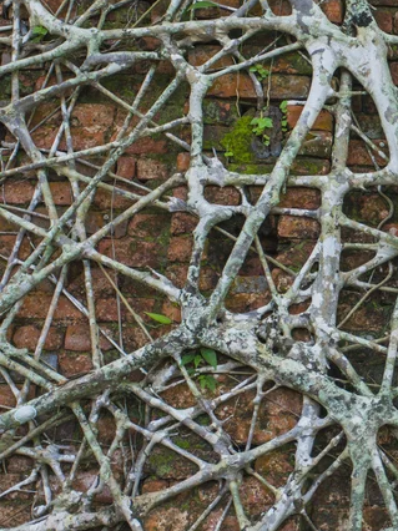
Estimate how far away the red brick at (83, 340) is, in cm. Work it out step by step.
Edges: (63, 345), (111, 345)
Real span ≈ 14.5 cm
Span in the image = 111 − 63 = 48 px
Focal length ≈ 820 px
Depth = focal length × real span ÷ span in the image = 820 × 14.5 ÷ 48 = 247.7 cm
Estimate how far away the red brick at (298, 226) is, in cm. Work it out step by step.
Edges: (277, 226), (319, 229)
Real span ≈ 12.7 cm
Span in the image = √((319 − 277)² + (229 − 226)²) = 42 px
Depth = focal length × real span ÷ span in the image = 820 × 12.7 ÷ 42 = 248.0 cm
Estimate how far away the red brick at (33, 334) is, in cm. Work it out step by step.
Edges: (12, 337), (62, 337)
Real span ≈ 15.2 cm
Span in the image = 62 − 12 = 50 px
Depth = focal length × real span ÷ span in the image = 820 × 15.2 ÷ 50 = 249.3 cm
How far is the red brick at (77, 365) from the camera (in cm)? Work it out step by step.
Edges: (58, 366), (93, 366)
Real span ≈ 10.4 cm
Span in the image = 93 − 58 = 35 px
Depth = focal length × real span ÷ span in the image = 820 × 10.4 ÷ 35 = 243.7 cm
